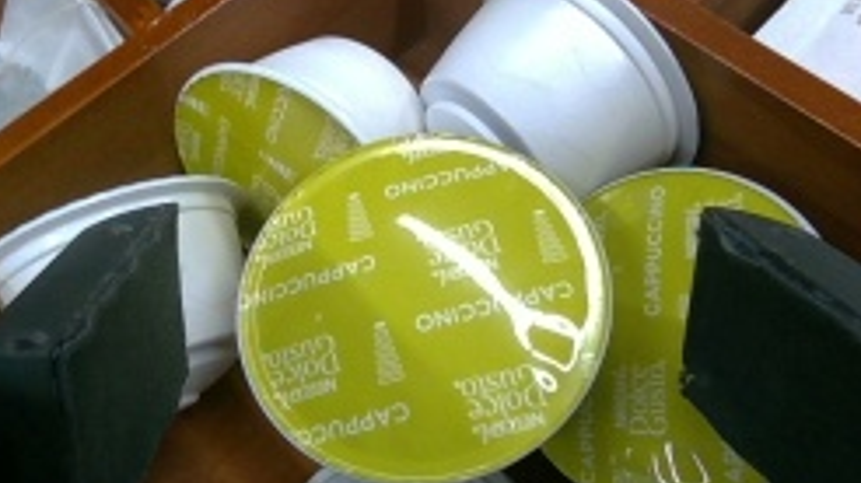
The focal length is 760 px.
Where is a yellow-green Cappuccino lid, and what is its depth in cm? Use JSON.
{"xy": [428, 285], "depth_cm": 10.6}
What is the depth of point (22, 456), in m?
0.065
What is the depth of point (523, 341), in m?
0.101
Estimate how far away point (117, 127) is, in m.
0.145
